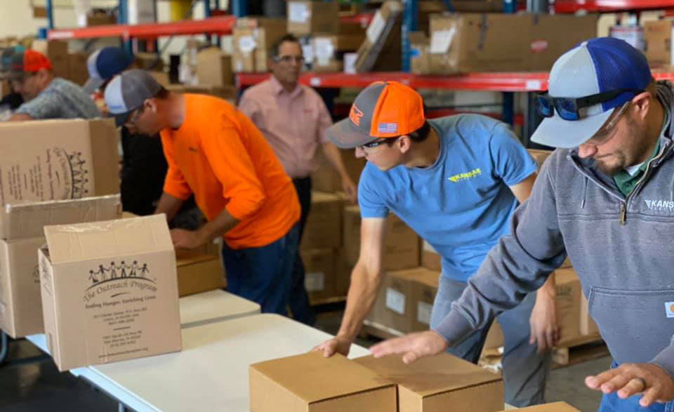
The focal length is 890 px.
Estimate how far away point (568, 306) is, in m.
4.289
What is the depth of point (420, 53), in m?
4.426
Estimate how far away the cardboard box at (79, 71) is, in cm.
725.8
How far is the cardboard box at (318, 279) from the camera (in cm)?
525.0
